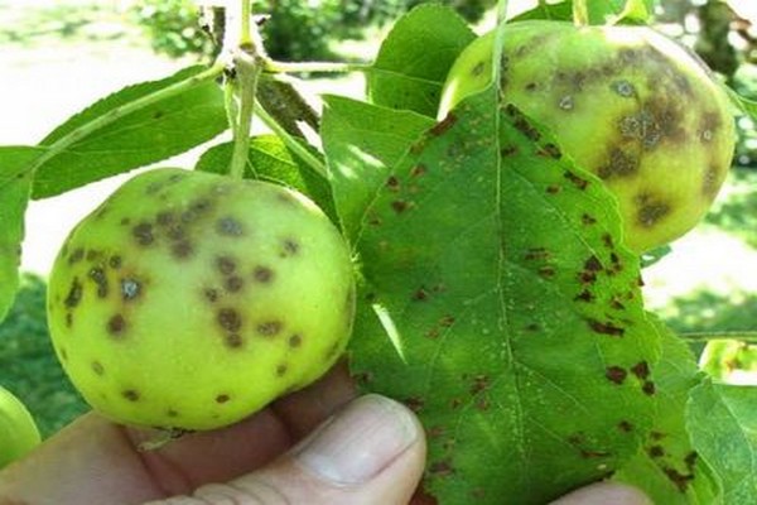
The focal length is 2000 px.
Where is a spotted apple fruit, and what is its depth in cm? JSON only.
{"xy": [199, 298], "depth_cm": 30.3}
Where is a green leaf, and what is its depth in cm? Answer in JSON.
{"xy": [131, 133], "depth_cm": 35.2}
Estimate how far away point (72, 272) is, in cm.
31.3
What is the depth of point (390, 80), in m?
0.36
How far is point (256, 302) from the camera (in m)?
0.31
